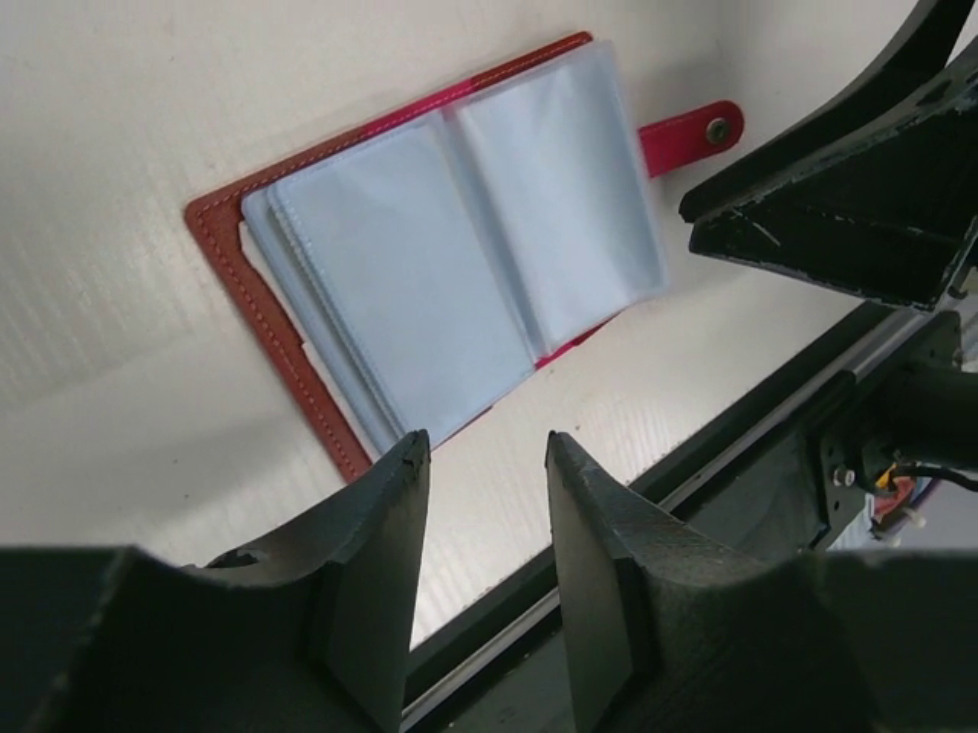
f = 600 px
Which way should I jog the tool to line it up with the wallet, left or right?
left
remaining gripper advance to the little red tab strap in cm?
15.1 cm
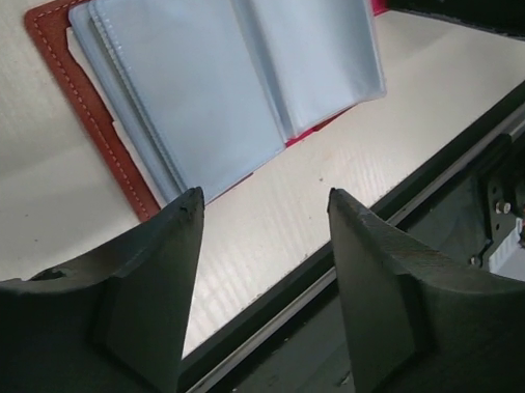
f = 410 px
Which way should I jog the tool to line it up with the wallet, left or right?
left
remaining gripper advance to the wallet in cm?
6.3 cm
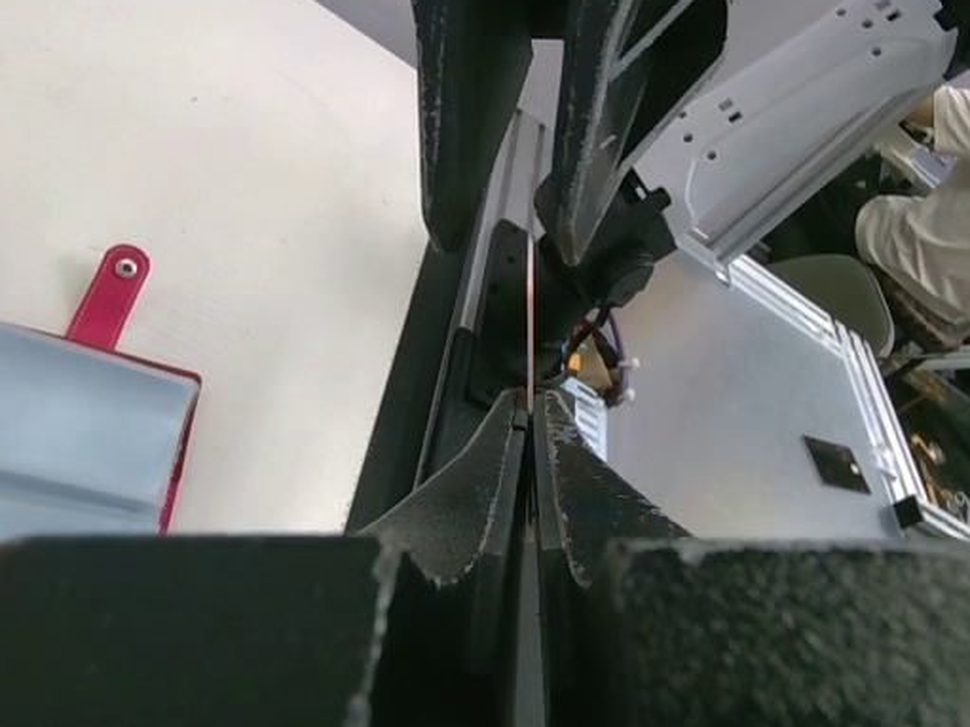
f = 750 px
Which way should I jog the tool to line it up with the little red tab strap, left or right?
left
remaining gripper advance to the little red tab strap in cm?
15.7 cm
